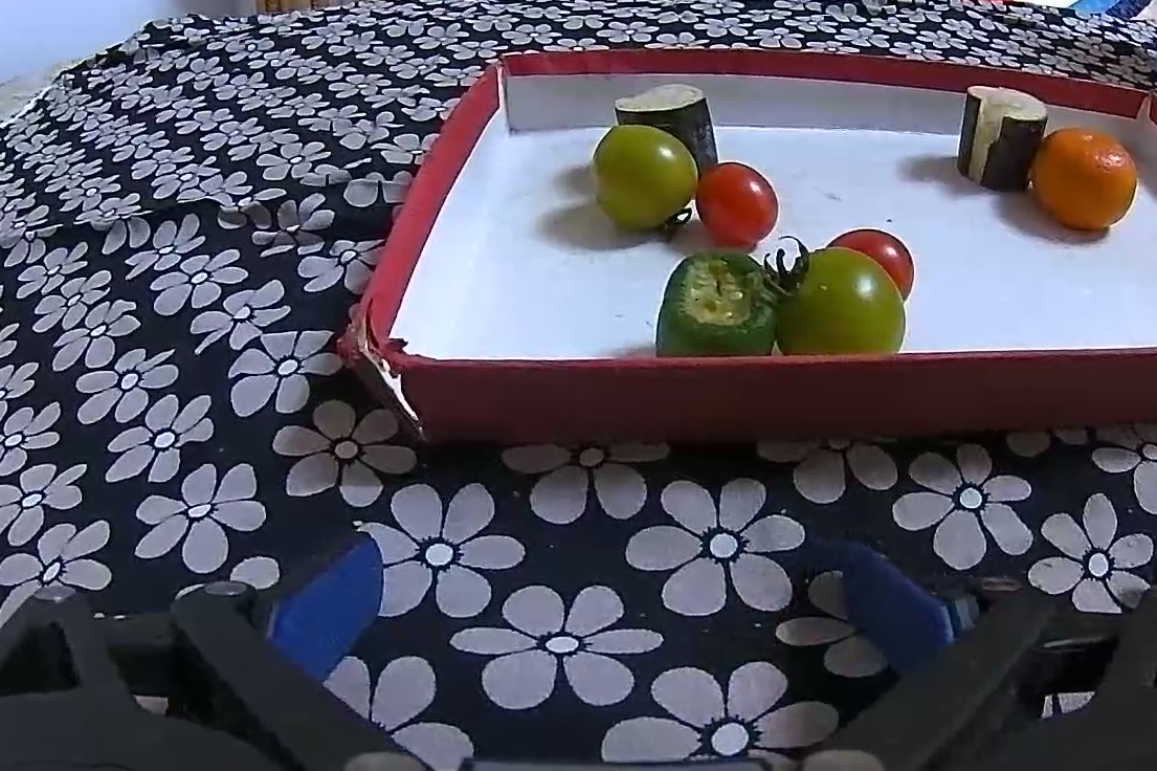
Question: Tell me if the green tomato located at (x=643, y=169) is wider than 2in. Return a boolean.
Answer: false

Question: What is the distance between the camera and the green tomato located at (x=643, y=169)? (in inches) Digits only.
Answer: 9.8

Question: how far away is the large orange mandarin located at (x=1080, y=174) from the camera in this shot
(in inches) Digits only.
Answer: 9.8

